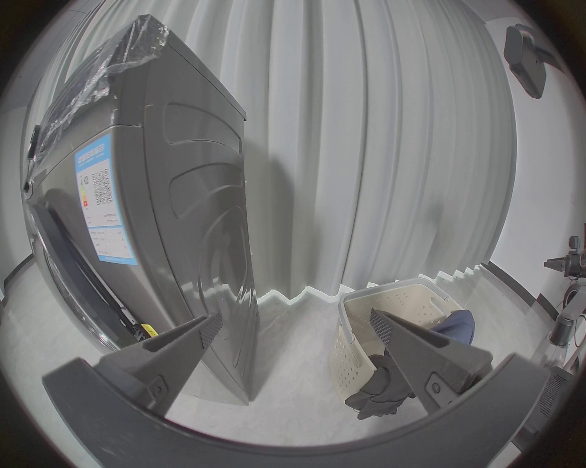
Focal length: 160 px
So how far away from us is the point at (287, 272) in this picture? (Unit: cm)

74.9 centimeters

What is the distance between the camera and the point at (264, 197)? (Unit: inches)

25.5 inches

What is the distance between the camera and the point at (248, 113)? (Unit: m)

0.472 meters

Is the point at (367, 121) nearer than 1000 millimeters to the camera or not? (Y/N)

Y

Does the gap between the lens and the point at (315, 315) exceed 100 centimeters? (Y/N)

N

